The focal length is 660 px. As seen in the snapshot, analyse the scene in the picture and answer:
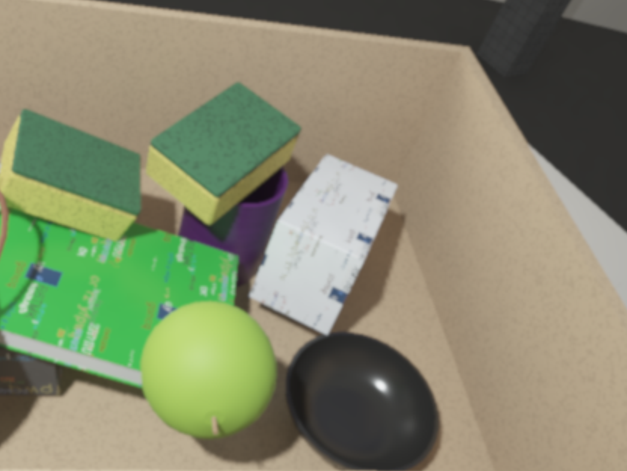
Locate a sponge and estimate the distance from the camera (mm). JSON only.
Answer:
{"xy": [70, 177], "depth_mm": 429}

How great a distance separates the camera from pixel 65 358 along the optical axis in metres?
0.397

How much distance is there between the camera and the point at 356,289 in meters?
0.612

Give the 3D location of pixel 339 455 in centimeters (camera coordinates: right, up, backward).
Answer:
(1.8, -15.9, -48.6)

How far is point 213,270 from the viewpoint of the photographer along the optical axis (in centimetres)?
50.0

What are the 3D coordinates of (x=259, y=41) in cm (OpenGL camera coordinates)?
(-4.6, 16.4, -56.2)

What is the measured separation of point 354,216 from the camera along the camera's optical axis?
0.525 m

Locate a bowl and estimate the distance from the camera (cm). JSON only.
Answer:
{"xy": [360, 403], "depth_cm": 52.4}

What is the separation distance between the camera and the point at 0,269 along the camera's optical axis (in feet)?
1.342

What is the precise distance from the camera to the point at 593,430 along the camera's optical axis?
43.7 cm

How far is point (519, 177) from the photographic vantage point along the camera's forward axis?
0.523m

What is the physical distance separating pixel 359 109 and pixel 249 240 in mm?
188

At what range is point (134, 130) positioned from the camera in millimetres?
603
